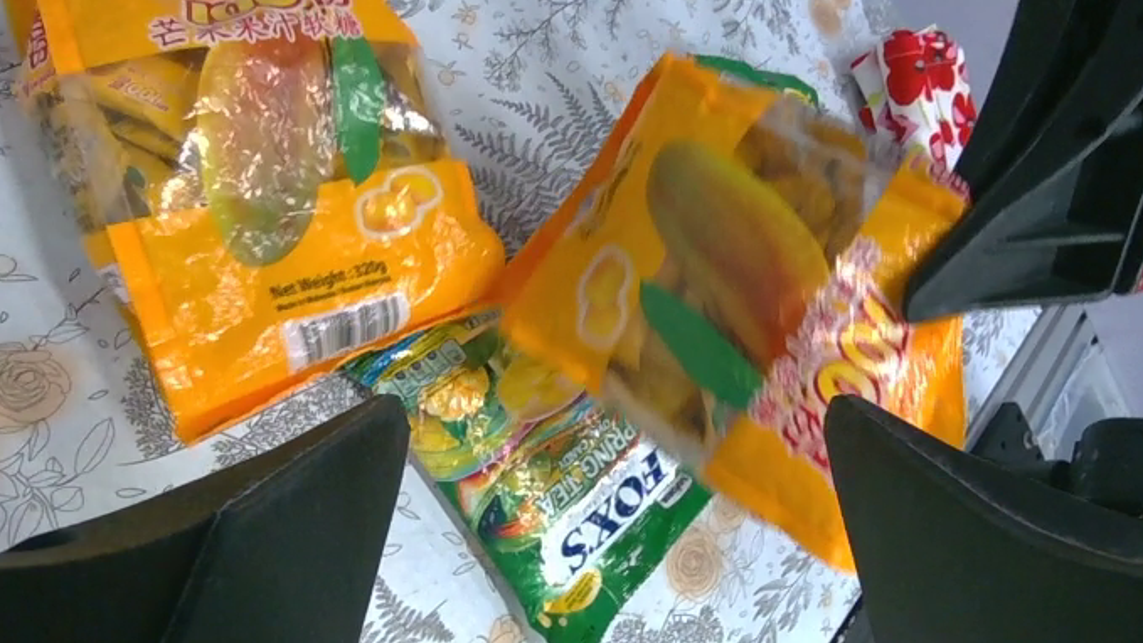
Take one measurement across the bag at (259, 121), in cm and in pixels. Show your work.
Real span ≈ 12.8 cm
Endpoints: (75, 202), (416, 53)
Span in pixels = sqrt((416 - 75)^2 + (202 - 53)^2) = 372 px
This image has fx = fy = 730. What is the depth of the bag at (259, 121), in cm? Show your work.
Distance = focal length * real span / span in pixels = 730 * 12.8 / 372 = 25.1 cm
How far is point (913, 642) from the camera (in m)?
0.105
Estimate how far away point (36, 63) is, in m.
0.227
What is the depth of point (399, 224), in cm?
27.4
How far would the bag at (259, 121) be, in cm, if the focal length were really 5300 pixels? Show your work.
Distance = focal length * real span / span in pixels = 5300 * 12.8 / 372 = 182.4 cm
